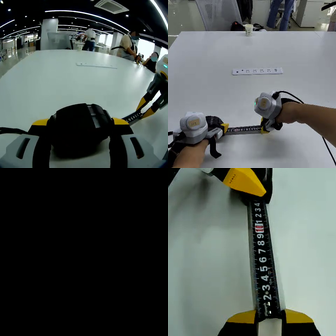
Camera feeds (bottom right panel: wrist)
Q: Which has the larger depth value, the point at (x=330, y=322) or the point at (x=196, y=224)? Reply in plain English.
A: I think the point at (x=196, y=224).
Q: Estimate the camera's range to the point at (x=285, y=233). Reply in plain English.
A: Maybe 156 mm.
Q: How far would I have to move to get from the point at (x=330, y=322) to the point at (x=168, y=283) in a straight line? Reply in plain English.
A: Around 222 mm, point to point.
